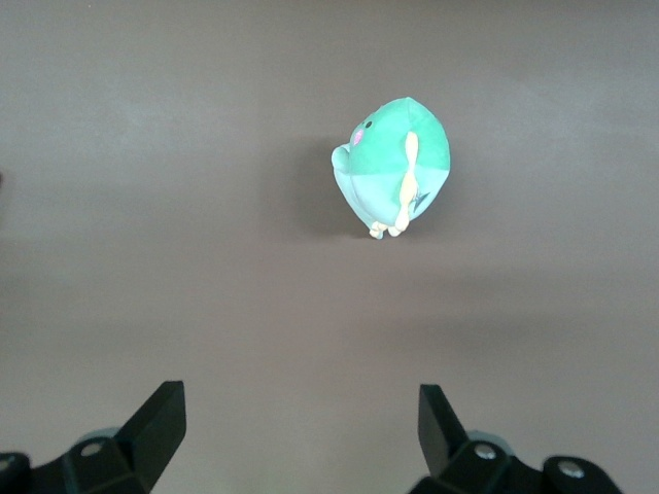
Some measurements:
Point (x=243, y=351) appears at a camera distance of 0.584 metres.
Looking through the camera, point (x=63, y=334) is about 0.567 metres away.
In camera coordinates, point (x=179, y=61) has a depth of 0.519 metres.
